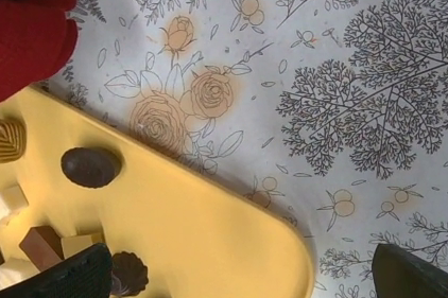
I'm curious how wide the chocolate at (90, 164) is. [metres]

0.023 m.

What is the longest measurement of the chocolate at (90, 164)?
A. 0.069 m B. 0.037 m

B

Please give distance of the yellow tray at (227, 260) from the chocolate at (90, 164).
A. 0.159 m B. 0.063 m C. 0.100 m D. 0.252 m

C

